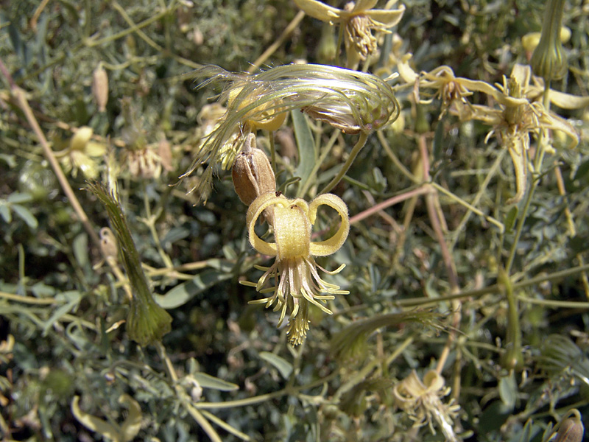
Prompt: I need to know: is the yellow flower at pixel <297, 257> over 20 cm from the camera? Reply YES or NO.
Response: NO

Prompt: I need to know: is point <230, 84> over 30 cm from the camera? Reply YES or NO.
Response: NO

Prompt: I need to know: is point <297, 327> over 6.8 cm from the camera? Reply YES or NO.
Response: YES

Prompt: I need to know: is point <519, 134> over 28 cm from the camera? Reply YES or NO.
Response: NO

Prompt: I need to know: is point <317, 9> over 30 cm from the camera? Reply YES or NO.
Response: NO

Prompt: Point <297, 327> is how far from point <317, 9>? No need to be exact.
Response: They're about 0.08 m apart.

